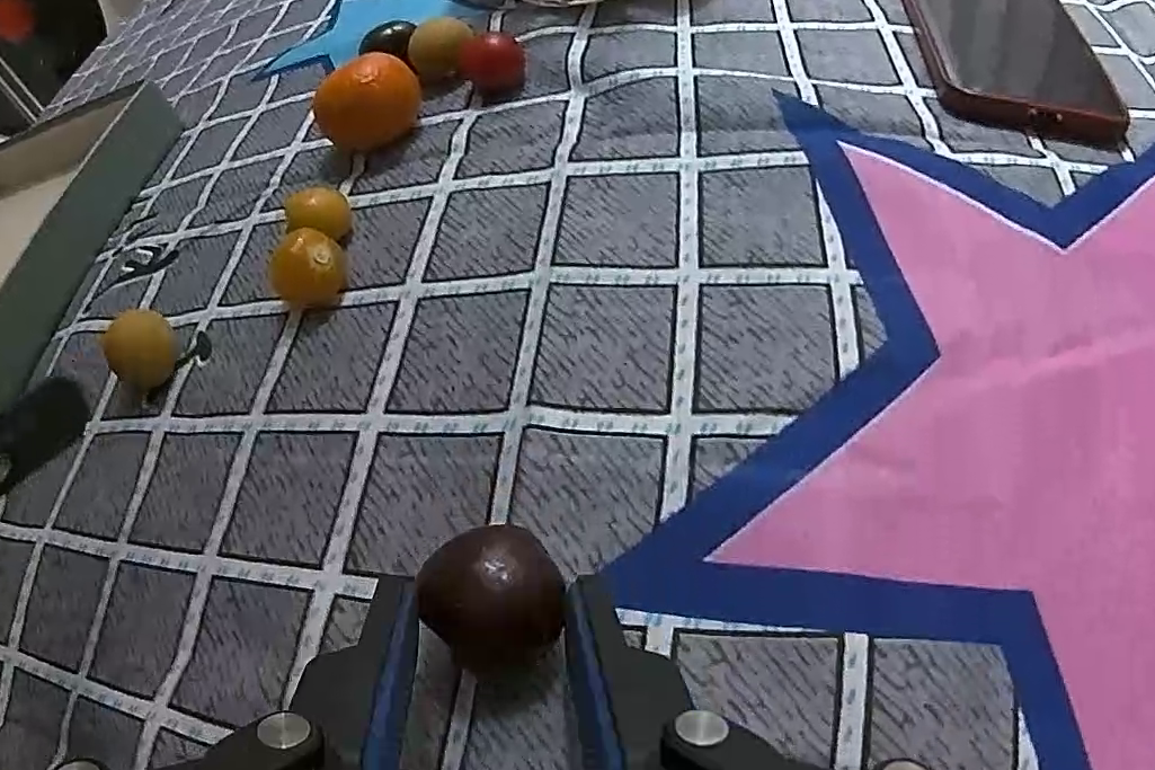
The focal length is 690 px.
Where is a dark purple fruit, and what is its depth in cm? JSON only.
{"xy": [489, 589], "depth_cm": 11.9}
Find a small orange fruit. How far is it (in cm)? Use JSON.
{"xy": [370, 99], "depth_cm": 21.6}
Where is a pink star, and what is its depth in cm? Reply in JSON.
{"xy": [970, 481], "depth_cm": 12.1}
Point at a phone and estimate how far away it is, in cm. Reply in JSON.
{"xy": [1009, 59], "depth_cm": 16.3}
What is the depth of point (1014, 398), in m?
0.125
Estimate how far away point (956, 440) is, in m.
0.126
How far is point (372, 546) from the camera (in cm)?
15.9
